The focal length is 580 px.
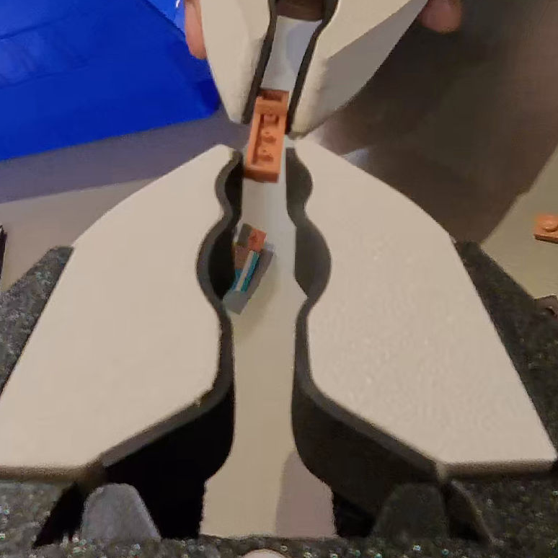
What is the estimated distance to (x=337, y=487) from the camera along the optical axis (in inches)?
3.17

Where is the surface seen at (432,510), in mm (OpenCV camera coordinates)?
(15, 22, 63)

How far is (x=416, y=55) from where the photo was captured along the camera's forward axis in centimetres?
24.3

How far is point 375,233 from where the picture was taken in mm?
98

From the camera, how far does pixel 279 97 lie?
142 millimetres

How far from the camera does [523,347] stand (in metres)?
0.080

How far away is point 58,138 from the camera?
12.07 inches

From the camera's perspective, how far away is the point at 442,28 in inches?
6.95

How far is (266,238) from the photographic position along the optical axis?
23.0cm

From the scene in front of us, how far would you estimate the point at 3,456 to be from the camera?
0.221 feet
